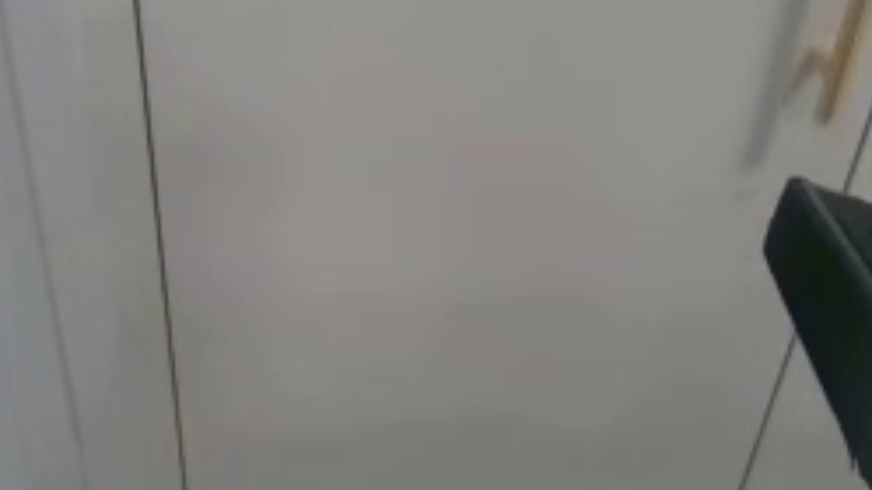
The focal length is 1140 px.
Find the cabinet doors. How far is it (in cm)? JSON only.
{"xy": [562, 120], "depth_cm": 61.3}
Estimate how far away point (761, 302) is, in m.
0.693
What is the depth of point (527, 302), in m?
0.690
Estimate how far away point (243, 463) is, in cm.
77.2
